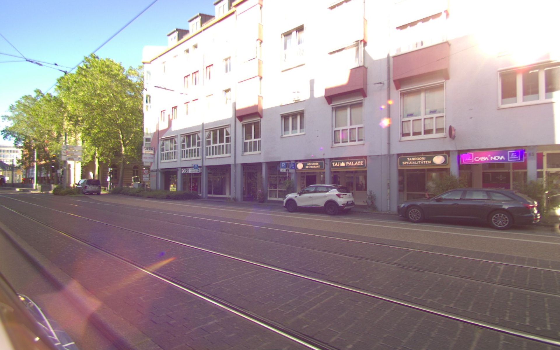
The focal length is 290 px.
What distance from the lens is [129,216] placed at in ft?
40.5

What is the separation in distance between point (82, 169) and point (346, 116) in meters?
51.2

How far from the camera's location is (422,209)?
12636mm

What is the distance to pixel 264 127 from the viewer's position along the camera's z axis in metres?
22.1

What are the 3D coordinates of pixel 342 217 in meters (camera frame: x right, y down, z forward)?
(3.45, 2.18, 15.00)

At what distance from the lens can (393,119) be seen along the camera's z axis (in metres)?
15.7

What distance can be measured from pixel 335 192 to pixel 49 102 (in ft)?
139

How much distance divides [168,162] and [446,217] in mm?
27599

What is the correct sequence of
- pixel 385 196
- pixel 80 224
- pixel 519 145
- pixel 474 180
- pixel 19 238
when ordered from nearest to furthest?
1. pixel 19 238
2. pixel 80 224
3. pixel 519 145
4. pixel 385 196
5. pixel 474 180

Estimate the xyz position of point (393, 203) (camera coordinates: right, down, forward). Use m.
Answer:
(6.30, 1.53, 15.56)

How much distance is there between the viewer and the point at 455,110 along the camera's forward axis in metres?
13.7

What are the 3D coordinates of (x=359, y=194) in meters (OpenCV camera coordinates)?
(5.76, 1.39, 20.05)

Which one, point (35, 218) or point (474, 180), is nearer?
point (35, 218)

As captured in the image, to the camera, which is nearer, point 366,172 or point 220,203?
point 366,172

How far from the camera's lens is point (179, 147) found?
30219 mm

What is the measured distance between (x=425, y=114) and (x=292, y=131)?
8.67 metres

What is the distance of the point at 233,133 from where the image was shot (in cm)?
2461

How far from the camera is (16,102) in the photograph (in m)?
61.3

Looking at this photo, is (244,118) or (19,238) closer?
(19,238)

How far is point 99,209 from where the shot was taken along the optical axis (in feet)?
51.1

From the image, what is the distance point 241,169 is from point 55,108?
110 feet

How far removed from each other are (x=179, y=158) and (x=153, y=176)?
5.70 m

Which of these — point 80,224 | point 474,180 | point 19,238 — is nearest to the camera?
point 19,238
